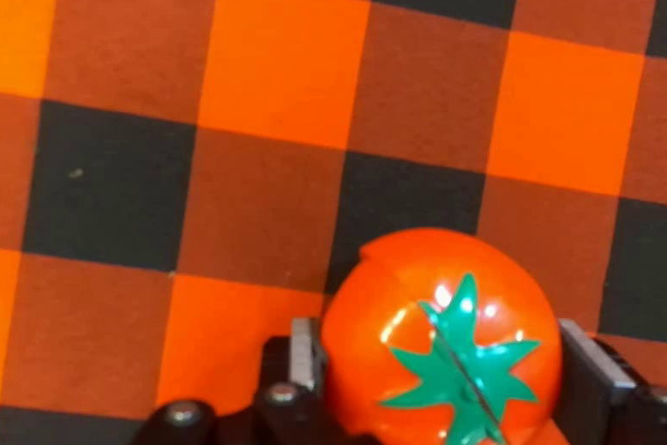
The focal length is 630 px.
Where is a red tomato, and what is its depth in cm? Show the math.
Position in the image: (363, 343)
Edges: (342, 284), (543, 425)
Size in the image = sqrt((543 - 342)^2 + (425 - 284)^2) = 246 px
Actual size: about 5.9 cm
Distance from the camera = focal length * actual size / size in the image = 630 * 5.9 / 246 = 15.1 cm
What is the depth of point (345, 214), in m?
0.180
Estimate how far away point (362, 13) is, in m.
0.178
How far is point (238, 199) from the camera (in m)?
0.176
